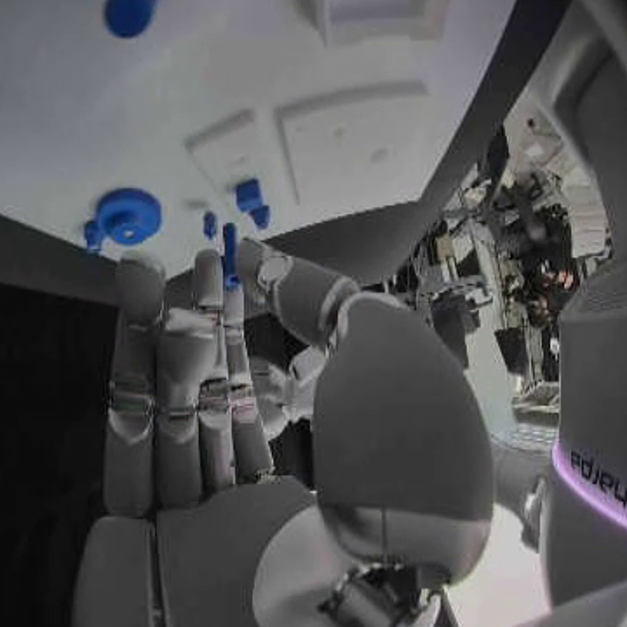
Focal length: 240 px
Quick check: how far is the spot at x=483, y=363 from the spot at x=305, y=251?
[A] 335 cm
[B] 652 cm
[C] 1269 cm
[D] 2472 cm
A
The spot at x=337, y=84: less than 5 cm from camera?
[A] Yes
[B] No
B
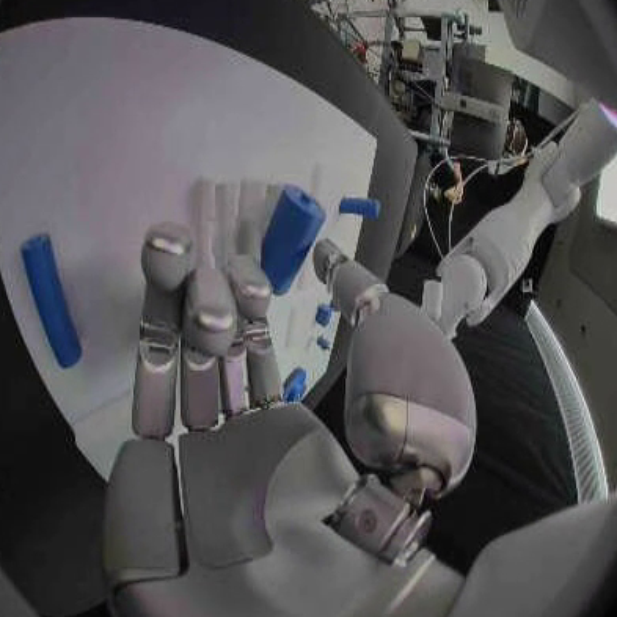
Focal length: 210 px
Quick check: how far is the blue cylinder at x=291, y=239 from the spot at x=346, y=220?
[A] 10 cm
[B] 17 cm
B
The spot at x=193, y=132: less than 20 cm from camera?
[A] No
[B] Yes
B
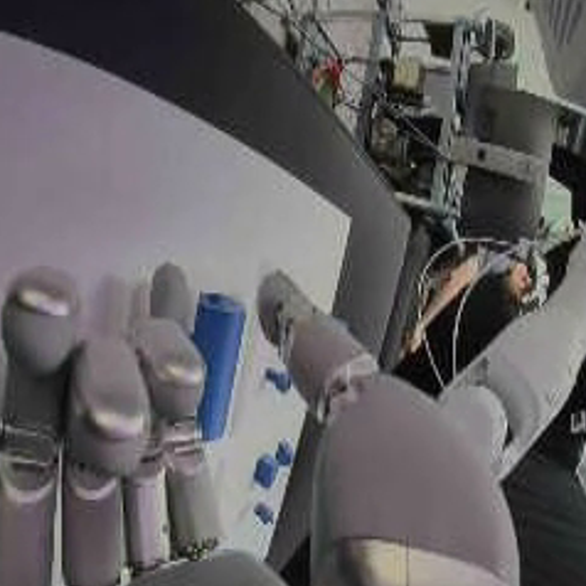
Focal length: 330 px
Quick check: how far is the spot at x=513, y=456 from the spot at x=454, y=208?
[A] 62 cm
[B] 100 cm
B
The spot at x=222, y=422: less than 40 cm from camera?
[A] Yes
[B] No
A
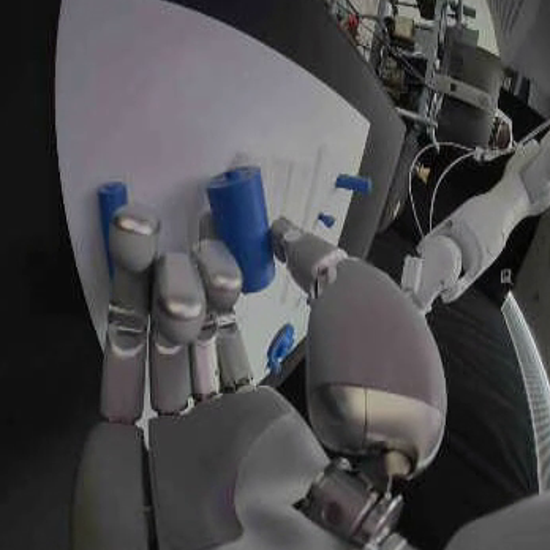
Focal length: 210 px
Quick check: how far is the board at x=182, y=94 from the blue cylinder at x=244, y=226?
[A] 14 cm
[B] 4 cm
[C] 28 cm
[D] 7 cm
D
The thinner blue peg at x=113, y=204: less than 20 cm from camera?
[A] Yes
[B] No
A
